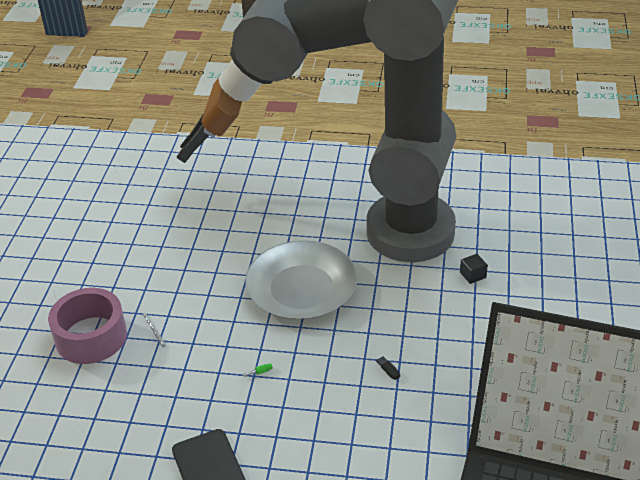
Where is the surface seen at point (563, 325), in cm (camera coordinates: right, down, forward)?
(27.9, 9.8, 116.0)

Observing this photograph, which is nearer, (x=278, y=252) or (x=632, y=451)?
(x=632, y=451)

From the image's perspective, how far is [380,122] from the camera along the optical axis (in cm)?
281.0

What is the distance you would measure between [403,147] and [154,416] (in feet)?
1.59

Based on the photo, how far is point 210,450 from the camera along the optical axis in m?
1.25

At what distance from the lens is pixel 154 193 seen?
1.65 m

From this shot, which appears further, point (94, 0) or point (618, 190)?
point (94, 0)

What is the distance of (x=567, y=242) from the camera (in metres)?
1.52

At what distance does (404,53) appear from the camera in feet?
4.20

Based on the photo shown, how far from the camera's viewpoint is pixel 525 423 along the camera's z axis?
47.32 inches

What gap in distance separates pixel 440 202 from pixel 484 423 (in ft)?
1.42

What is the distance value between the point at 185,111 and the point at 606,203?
1567mm

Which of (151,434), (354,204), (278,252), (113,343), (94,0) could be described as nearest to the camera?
(151,434)

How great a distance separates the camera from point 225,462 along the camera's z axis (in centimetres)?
123.5

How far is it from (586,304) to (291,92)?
5.448 ft

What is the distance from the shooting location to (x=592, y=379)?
116.6 centimetres

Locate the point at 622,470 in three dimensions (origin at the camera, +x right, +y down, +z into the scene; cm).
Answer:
(35.3, 26.9, 118.2)
